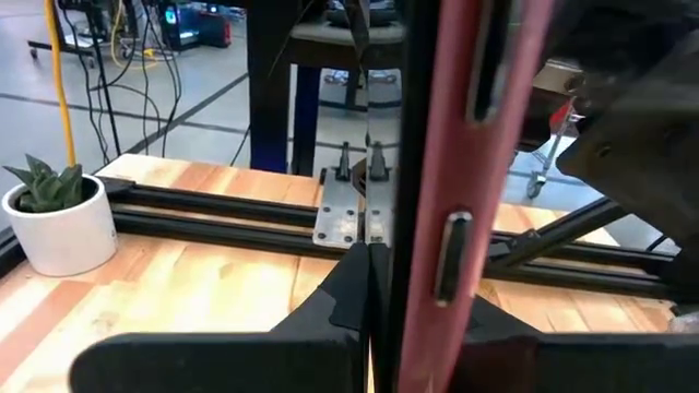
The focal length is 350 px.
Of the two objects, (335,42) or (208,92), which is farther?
(208,92)

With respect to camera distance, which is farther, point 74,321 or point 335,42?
point 335,42

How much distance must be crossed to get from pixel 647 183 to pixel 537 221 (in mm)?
453

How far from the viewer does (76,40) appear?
3.020 metres

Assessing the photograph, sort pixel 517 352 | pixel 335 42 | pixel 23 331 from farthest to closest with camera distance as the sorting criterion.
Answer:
pixel 335 42 > pixel 23 331 > pixel 517 352

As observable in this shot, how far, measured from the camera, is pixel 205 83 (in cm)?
306.3

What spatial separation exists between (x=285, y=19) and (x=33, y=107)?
261.7 cm

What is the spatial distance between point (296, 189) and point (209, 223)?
15.1cm

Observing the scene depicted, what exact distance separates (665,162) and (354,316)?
123 mm

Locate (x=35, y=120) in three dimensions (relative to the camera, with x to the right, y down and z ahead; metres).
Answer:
(-1.925, -0.486, 2.124)

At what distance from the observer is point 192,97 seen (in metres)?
2.755

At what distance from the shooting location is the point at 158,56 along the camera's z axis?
355.9 cm

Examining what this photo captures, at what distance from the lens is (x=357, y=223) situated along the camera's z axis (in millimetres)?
426

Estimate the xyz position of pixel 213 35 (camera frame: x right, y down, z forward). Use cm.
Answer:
(-153.5, -182.6, 387.7)

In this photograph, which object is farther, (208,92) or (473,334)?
(208,92)

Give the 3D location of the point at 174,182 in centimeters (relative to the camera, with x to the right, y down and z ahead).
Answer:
(-25.7, -2.6, 50.7)

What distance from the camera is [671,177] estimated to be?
0.385 feet

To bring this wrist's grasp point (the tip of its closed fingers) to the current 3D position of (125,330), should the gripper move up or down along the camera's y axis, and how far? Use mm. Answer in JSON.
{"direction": "down", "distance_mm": 92}

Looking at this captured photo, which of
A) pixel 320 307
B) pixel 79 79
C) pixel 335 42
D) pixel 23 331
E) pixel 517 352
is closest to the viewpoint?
pixel 517 352

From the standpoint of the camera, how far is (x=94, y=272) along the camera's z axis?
34.6 cm

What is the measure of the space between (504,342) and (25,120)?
9.542ft

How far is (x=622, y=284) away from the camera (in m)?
0.413

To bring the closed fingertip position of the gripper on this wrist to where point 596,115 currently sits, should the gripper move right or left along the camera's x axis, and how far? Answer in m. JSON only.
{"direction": "right", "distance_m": 0.076}

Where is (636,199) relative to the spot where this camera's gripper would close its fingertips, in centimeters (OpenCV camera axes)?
(9.1, -2.0, 1.6)

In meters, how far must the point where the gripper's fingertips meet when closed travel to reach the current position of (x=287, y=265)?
0.296

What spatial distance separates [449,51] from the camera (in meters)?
0.040

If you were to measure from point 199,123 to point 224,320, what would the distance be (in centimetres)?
235.6
